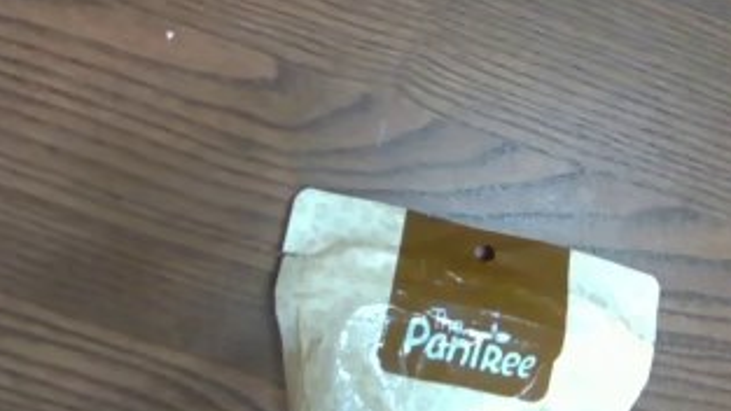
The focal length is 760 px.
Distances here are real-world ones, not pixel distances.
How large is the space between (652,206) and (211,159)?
18.4 centimetres

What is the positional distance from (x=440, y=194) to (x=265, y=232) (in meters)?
0.072

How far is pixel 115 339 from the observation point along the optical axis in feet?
0.974

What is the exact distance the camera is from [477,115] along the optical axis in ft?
1.033

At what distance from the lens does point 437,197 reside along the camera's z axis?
31.1 centimetres

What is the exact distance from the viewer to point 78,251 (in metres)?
0.299

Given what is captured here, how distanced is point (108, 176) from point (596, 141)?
0.199 meters

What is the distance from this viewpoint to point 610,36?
32.2cm

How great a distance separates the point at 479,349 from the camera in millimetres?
280

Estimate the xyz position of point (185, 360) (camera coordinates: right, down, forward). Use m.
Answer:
(-0.071, 0.061, 0.298)

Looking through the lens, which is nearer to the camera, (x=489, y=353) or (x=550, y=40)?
(x=489, y=353)

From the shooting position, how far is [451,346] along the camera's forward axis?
0.278 m

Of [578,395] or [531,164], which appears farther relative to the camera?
[531,164]

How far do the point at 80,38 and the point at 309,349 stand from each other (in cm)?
15.3

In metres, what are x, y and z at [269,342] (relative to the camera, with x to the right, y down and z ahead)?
(-0.038, 0.054, 0.301)

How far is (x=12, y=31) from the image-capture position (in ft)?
1.000

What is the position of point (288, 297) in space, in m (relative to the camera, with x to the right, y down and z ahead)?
(-0.029, 0.035, 0.285)

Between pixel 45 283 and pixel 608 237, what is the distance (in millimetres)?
227

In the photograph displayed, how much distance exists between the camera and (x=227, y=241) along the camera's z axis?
0.995ft

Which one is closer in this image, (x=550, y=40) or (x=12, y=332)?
(x=12, y=332)

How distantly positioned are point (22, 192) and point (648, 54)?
0.261m
